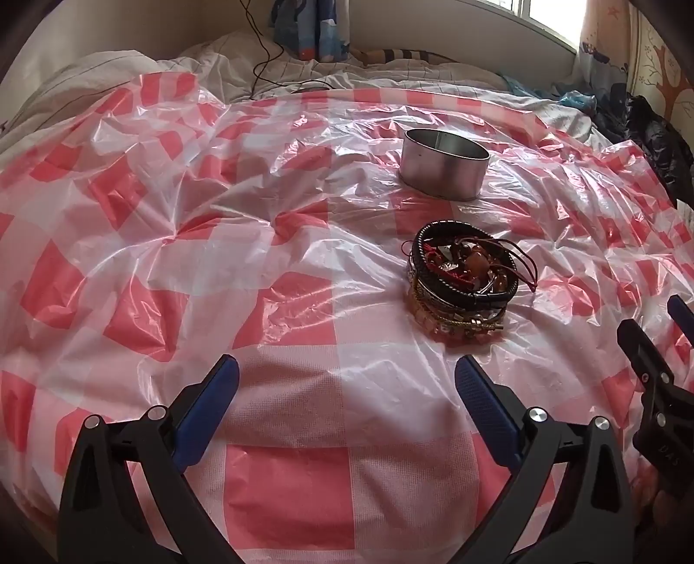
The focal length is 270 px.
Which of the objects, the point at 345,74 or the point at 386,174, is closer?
the point at 386,174

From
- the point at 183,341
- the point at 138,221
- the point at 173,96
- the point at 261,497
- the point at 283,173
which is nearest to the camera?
the point at 261,497

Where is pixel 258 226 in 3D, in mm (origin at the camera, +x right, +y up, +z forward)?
(-79, 51, 232)

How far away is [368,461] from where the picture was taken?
98 millimetres

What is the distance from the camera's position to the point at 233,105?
1.505 feet

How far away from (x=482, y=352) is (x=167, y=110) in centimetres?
49.2

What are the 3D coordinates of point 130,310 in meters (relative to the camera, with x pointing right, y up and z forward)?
(-0.149, -0.019, 0.141)

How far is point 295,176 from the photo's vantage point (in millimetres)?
263

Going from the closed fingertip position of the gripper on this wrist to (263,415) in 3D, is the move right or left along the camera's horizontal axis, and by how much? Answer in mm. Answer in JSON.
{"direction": "left", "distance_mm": 37}

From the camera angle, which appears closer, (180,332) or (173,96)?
(180,332)

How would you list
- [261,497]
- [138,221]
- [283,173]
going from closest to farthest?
[261,497] < [138,221] < [283,173]

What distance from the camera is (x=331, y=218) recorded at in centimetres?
22.7

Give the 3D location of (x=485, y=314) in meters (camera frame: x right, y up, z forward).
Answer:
(0.089, -0.020, 0.152)

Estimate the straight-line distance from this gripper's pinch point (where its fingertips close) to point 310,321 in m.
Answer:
0.029

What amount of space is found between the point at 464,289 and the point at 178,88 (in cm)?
52.3

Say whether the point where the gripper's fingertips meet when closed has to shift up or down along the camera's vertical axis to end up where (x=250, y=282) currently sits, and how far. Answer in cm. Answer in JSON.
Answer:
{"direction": "up", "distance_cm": 3.5}

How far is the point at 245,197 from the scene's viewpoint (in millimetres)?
249

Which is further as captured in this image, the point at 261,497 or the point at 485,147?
the point at 485,147

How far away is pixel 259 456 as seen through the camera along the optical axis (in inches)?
3.88

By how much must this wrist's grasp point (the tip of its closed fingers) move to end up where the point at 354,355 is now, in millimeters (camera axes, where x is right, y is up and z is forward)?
(5, -1, 0)

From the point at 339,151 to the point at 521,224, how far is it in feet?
0.709

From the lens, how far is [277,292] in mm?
161

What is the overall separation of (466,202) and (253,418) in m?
0.264

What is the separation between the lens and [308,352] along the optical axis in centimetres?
12.9

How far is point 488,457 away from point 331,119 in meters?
0.457

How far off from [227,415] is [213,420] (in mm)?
29

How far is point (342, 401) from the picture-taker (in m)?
0.110
